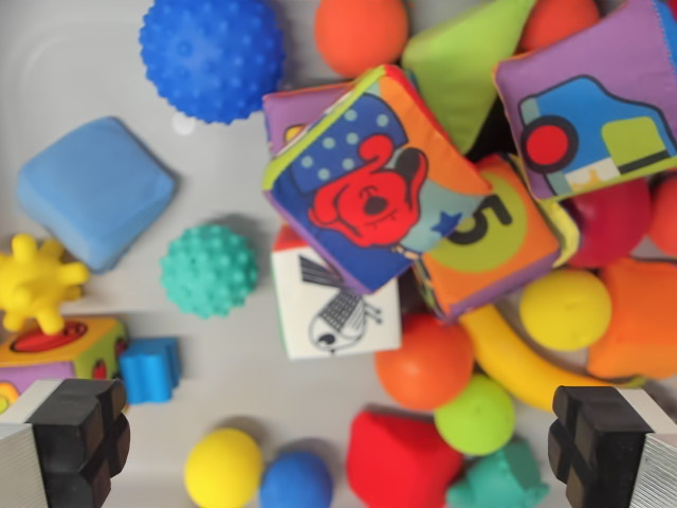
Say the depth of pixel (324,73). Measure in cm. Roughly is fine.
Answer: About 38 centimeters
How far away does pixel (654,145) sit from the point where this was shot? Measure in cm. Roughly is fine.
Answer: About 25 centimeters
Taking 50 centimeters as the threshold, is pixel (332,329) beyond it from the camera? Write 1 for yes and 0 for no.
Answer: 0
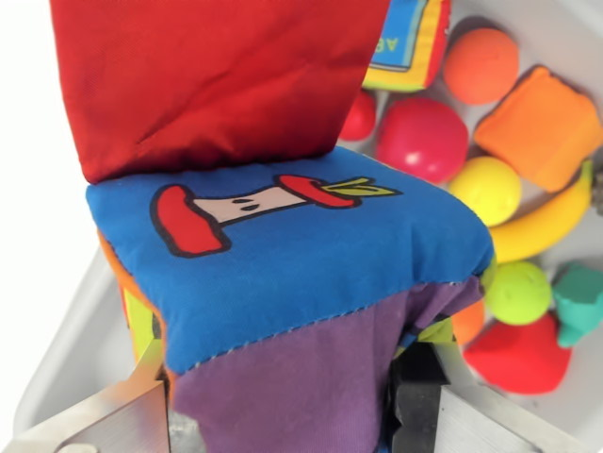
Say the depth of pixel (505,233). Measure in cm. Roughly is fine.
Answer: About 45 centimeters
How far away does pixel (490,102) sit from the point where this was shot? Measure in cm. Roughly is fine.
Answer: About 41 centimeters
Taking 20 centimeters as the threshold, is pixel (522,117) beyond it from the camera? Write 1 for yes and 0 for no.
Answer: 1
